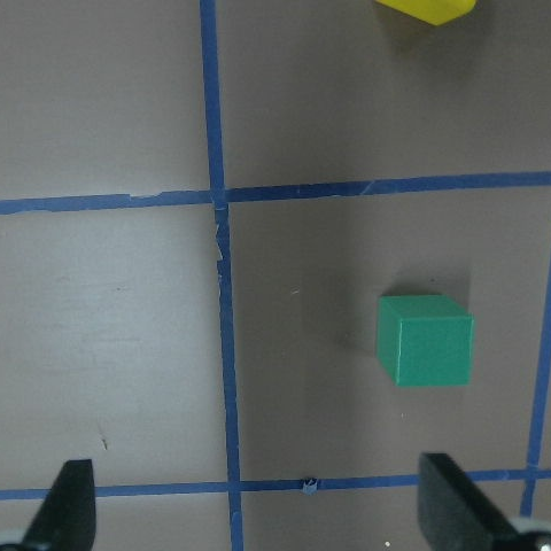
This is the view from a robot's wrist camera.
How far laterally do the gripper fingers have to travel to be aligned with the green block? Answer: 12.4 centimeters right
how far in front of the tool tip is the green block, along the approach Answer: Approximately 18.9 centimeters
